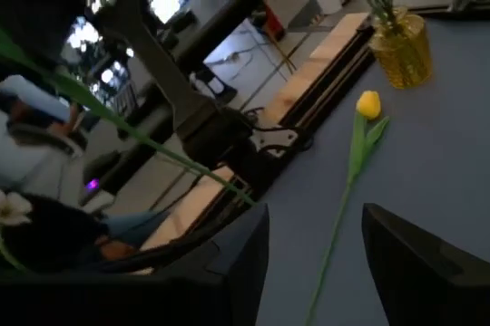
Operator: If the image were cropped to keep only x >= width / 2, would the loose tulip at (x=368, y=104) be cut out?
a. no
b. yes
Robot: a. no
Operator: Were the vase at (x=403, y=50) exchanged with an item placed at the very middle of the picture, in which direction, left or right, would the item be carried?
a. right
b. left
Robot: a. right
